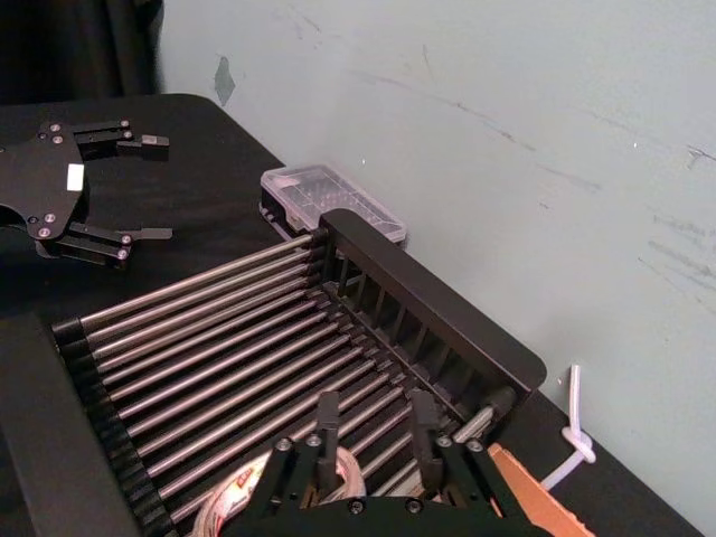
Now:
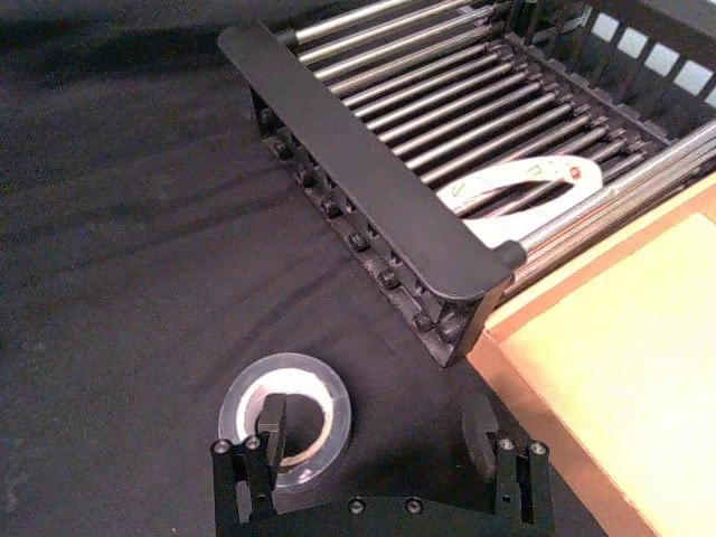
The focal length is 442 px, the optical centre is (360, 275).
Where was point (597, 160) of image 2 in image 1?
[392, 425]
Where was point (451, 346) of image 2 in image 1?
out of view
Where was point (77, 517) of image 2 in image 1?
out of view
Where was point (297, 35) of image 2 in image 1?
[82, 320]
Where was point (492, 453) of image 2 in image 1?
on the gripper
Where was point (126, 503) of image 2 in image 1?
out of view
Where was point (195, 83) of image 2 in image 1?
out of view
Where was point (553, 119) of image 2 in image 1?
[357, 375]
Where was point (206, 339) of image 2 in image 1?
out of view
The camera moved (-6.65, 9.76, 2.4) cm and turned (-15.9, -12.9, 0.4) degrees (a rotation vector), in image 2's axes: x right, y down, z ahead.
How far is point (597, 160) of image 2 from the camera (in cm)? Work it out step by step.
Same point in image 1: (392, 425)
Lens distortion: small
Corrected for the turn = (392, 425) rotated by (15.9, 12.9, -0.4) degrees = (492, 299)
Disparity in y = 299 - 160 = 139 px
Pixels from centre = 299 - 275 = 24 px
Depth = (focal length × move down - pixels from centre × move ahead) / disparity = (442 × 9.76 - 24 × 2.4) / 139 = (4313.92 - 57.6) / 139 = 4256.32 / 139 = 30.6 cm
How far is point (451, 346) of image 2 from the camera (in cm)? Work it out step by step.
Same point in image 1: out of view, so can't triangulate
Estimated depth ≈ 21.9 cm
